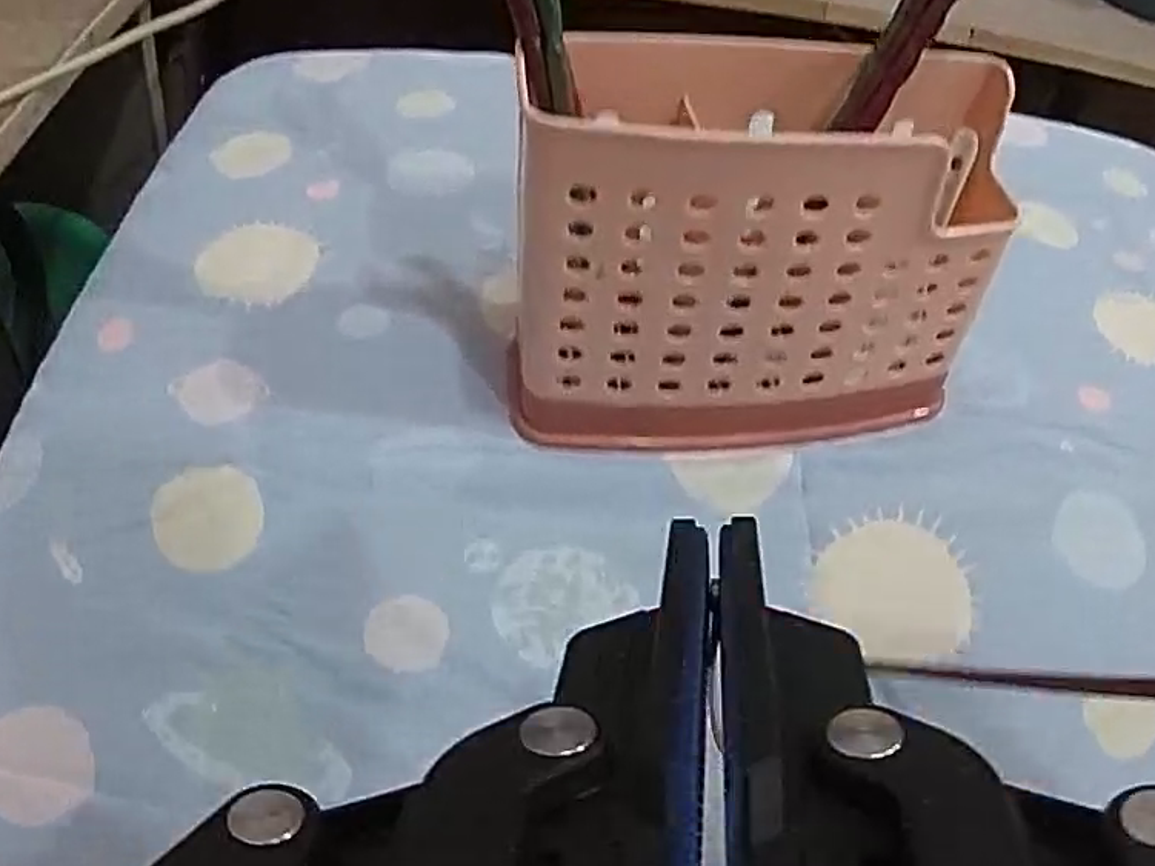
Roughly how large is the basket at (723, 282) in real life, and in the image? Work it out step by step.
True span ≈ 16.1 cm
Edges: (759, 446), (772, 40)
Span in the image = sqrt((772 - 759)^2 + (446 - 40)^2) = 406 px
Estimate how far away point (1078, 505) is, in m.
0.380
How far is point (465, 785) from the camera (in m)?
0.069
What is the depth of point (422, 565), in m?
0.316
